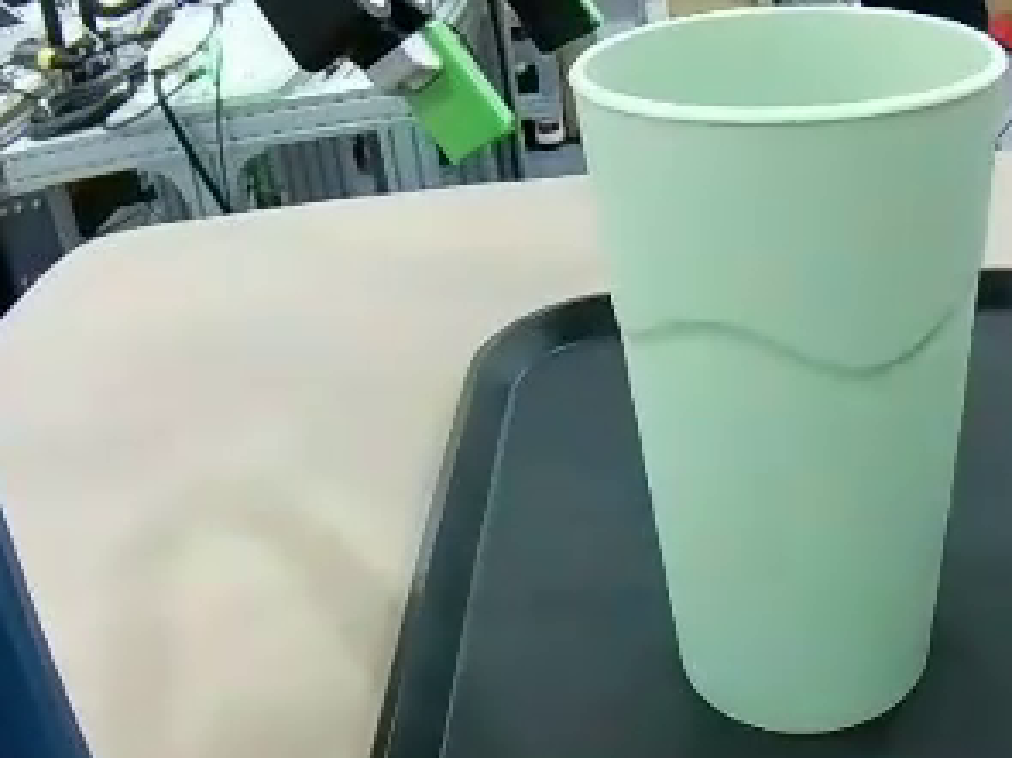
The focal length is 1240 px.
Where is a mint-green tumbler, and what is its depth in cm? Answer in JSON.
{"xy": [801, 389], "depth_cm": 24.7}
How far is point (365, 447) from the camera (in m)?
0.441
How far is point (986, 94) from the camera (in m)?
0.224
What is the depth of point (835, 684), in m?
0.295
